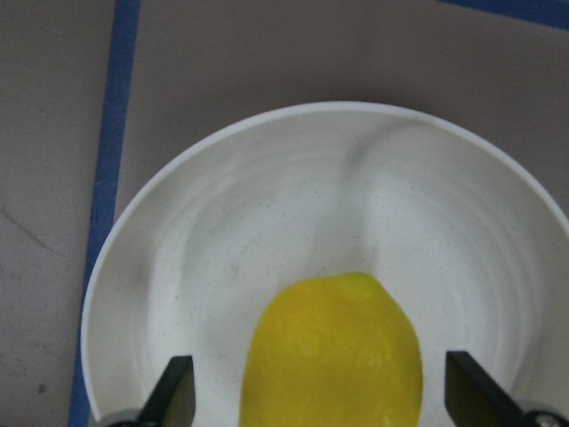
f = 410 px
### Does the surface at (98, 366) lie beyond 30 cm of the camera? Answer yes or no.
No

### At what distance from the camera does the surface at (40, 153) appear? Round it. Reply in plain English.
The camera sees the surface at (40, 153) at a depth of 18 cm.

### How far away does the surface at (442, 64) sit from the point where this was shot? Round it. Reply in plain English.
Along the camera's viewing axis, the surface at (442, 64) is 16 cm out.

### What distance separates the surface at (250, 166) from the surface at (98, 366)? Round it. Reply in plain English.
The surface at (250, 166) and the surface at (98, 366) are 10 cm apart.

